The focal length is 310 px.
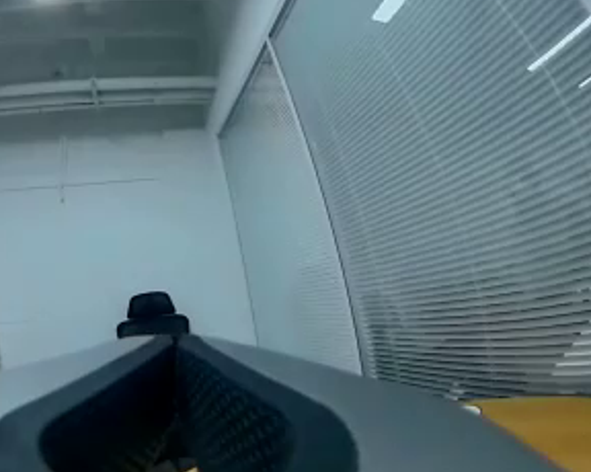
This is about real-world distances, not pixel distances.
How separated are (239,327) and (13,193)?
7.327 ft

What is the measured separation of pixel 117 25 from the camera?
2.02m

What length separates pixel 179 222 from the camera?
243.6 centimetres

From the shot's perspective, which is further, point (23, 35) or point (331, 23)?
point (23, 35)

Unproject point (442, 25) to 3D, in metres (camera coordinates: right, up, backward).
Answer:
(0.461, 0.565, -0.791)

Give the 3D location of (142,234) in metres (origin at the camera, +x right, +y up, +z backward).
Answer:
(-1.211, -0.017, -2.291)

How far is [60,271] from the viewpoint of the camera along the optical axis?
76.85 inches

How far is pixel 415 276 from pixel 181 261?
182.9 centimetres

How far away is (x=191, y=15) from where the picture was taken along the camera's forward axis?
2279 mm

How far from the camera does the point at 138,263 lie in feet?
7.32

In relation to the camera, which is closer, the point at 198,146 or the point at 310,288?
the point at 310,288

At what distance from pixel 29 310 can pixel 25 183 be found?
43.60 inches

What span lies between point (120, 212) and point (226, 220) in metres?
0.91

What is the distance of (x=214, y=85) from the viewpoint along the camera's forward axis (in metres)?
2.35

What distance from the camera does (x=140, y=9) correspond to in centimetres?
201.0

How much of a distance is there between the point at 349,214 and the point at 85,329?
2045mm

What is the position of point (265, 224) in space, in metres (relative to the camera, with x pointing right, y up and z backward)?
(-0.187, 0.071, -2.026)

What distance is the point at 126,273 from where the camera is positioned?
2.18 m

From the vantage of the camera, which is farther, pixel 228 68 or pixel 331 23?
pixel 228 68

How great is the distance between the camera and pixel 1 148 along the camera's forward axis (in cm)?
184.6

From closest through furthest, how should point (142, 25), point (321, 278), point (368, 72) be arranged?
point (368, 72) → point (321, 278) → point (142, 25)

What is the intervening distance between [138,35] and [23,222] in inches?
78.33

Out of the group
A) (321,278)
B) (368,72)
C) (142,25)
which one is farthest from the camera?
(142,25)
